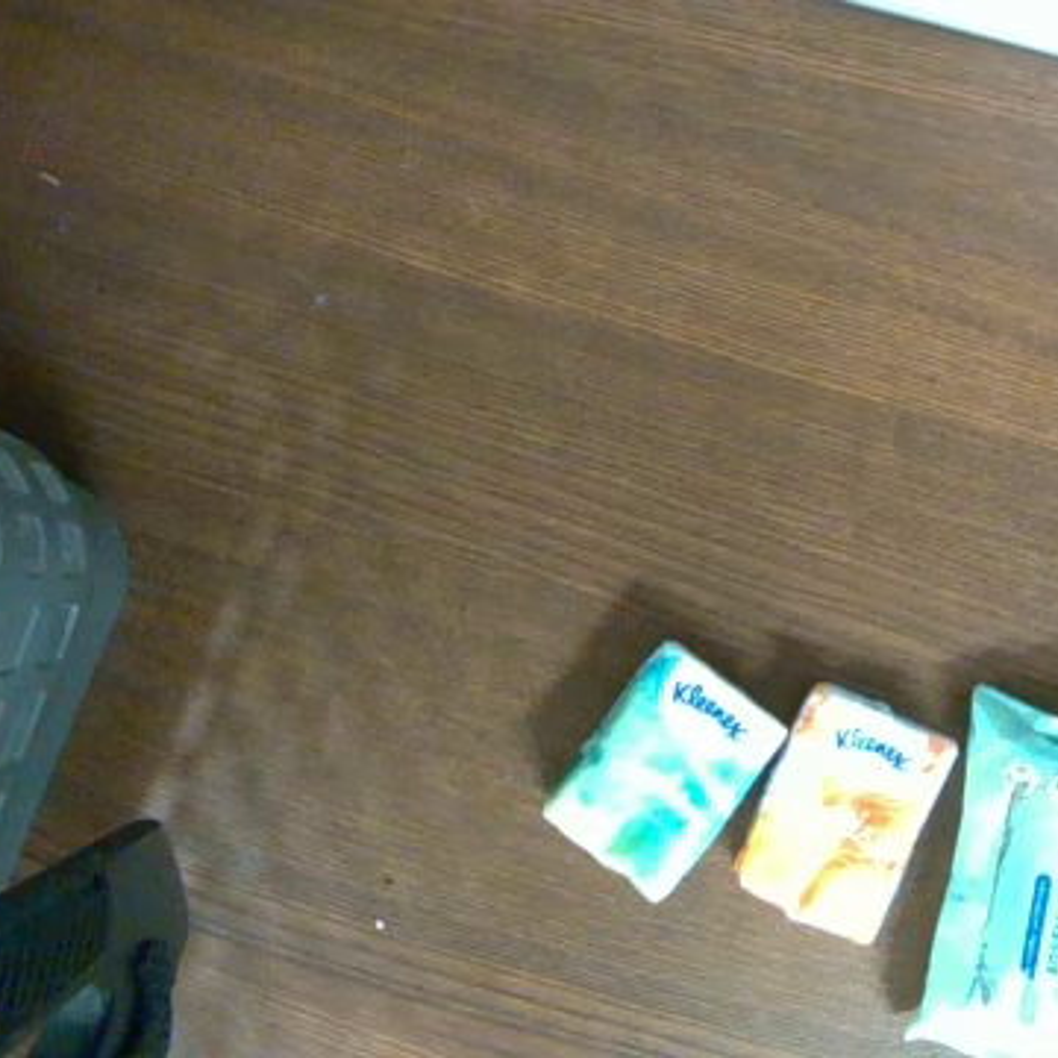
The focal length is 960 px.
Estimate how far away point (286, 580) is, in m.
0.370
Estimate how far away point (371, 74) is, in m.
0.384
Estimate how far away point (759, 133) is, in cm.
37.4
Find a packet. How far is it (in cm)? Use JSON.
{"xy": [865, 768], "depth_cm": 32.8}
